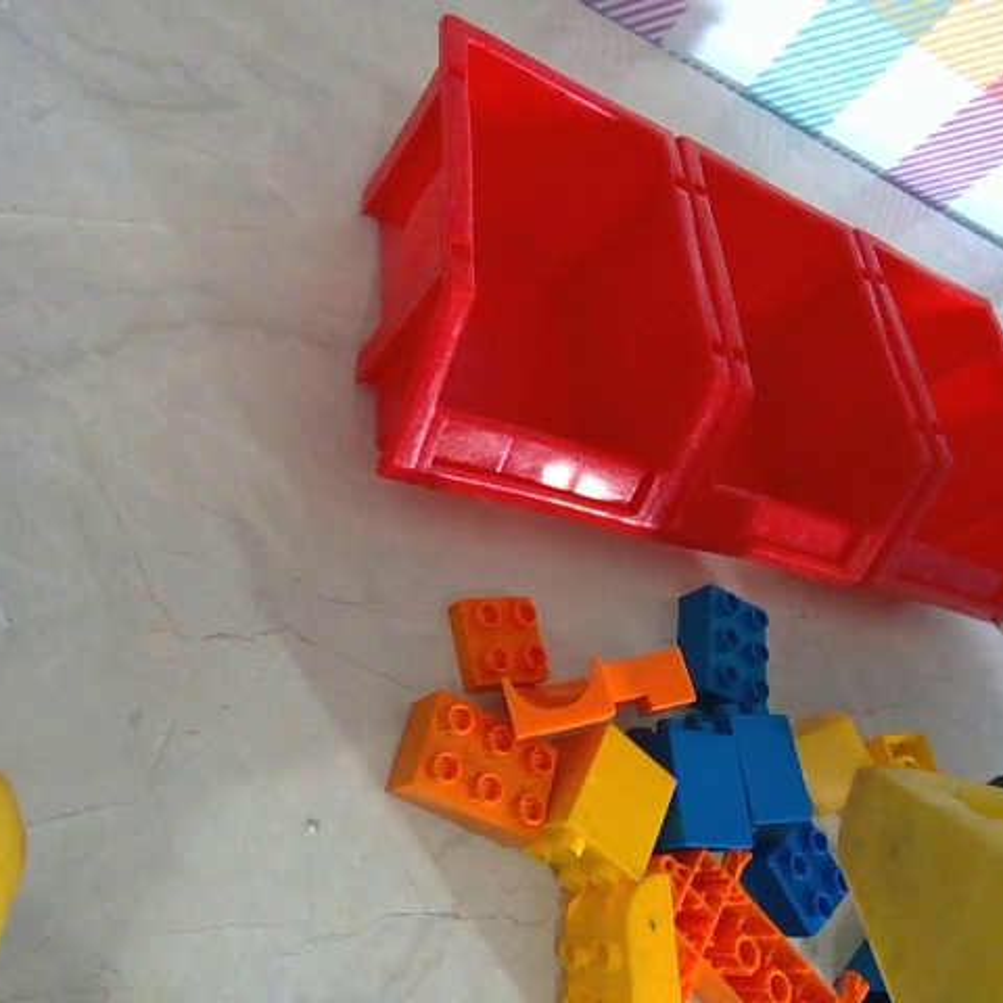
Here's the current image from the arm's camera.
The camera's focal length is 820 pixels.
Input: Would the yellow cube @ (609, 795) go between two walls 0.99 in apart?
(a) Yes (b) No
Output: b
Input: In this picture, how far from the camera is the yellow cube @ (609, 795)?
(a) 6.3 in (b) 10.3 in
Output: b
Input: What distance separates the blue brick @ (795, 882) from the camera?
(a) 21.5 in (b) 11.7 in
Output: b
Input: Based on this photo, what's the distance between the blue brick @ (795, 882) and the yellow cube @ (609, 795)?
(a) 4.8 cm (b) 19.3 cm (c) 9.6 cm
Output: c
